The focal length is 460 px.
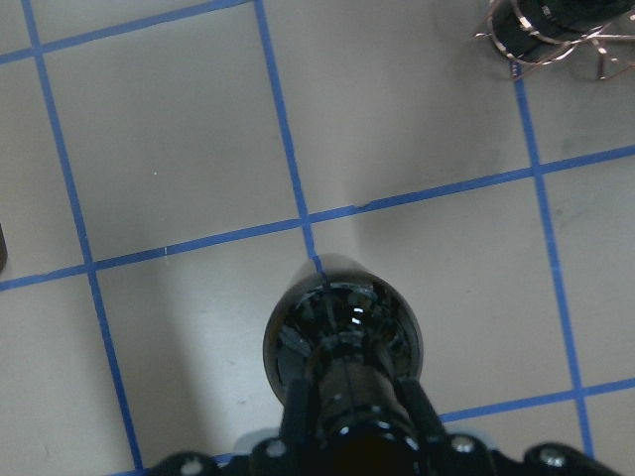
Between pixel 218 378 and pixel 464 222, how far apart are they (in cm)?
31.1

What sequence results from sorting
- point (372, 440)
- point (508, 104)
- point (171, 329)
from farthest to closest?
point (171, 329)
point (508, 104)
point (372, 440)

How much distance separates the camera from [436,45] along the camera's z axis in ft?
1.53

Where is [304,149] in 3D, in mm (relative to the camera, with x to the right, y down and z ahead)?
(-20, -90, 479)

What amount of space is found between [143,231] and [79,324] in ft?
0.41

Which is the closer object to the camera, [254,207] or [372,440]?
[372,440]

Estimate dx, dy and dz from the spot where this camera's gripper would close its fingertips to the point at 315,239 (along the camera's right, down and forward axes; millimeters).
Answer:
(-20, -55, 325)

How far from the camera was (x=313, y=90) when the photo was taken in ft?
1.56

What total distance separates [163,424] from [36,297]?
0.20m

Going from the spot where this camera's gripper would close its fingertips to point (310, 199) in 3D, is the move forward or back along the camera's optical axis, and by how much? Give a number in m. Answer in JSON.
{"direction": "forward", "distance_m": 0.323}

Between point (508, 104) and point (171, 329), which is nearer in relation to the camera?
point (508, 104)

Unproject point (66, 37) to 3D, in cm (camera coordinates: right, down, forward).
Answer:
(-27.2, -21.0, 48.4)

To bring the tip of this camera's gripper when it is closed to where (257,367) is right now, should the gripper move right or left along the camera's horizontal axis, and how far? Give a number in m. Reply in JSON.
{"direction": "left", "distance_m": 0.082}

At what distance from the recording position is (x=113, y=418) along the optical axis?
50.7 centimetres

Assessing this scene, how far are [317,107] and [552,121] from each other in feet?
0.79

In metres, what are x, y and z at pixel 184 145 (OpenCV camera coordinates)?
(-0.147, -0.095, 0.485)

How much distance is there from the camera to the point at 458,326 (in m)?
0.48

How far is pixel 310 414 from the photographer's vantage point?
13.3cm

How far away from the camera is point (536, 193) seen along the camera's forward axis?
18.55 inches

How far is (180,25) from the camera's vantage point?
47.7 centimetres

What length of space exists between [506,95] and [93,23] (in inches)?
17.20

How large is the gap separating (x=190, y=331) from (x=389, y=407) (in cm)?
40.6

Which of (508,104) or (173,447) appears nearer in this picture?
(508,104)

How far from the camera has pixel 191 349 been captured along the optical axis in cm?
49.8

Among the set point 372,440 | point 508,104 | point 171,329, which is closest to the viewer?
point 372,440

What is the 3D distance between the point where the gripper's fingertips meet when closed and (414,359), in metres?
0.06

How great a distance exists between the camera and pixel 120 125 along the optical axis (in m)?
0.49
